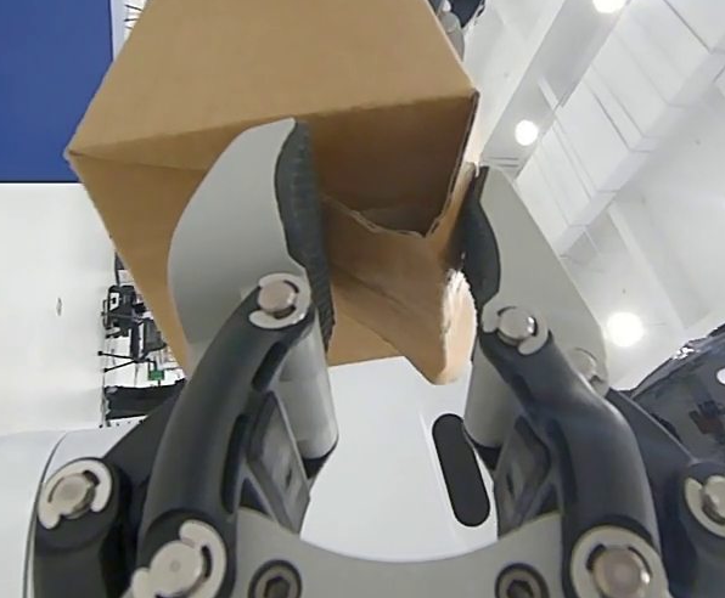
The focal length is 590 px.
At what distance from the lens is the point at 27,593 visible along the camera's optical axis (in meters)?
0.37

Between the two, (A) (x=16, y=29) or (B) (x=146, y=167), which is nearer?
(B) (x=146, y=167)

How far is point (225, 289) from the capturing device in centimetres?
10.0

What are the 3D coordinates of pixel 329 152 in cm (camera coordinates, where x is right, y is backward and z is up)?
(-0.8, -12.8, 3.2)

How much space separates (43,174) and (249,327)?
3.836 ft

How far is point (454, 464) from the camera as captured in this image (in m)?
0.41

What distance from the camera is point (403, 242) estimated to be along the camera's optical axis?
123 mm

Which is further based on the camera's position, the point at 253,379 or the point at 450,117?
the point at 450,117

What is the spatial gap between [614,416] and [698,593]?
0.073ft

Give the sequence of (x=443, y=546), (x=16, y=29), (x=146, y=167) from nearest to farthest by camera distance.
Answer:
(x=146, y=167)
(x=443, y=546)
(x=16, y=29)

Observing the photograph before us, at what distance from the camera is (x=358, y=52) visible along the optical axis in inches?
5.16

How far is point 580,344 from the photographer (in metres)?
0.09

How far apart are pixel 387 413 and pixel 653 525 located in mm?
359

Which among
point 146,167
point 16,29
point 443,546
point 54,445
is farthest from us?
point 16,29

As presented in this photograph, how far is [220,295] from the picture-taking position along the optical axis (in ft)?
0.33

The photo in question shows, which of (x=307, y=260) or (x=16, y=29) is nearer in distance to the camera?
(x=307, y=260)

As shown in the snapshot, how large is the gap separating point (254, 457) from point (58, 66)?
3.594ft

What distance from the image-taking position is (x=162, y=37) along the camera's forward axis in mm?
141

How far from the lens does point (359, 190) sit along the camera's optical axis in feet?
0.45

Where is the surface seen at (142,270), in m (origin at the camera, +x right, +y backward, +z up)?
(-0.054, -0.147, 0.007)

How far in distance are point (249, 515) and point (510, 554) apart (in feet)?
0.10

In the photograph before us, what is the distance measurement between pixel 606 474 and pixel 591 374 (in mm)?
21

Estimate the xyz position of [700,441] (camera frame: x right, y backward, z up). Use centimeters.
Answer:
(29.5, -51.7, -12.6)
